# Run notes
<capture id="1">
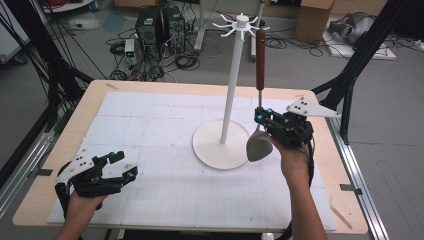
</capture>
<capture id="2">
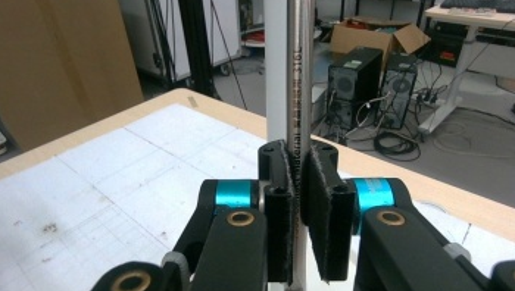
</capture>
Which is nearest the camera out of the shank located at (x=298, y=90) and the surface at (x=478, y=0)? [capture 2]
The shank located at (x=298, y=90)
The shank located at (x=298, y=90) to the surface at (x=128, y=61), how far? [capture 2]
211.9 cm
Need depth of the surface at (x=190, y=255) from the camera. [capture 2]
7.2 cm
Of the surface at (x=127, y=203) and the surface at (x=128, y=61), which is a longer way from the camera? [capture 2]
The surface at (x=128, y=61)
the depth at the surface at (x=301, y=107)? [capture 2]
9.9 cm
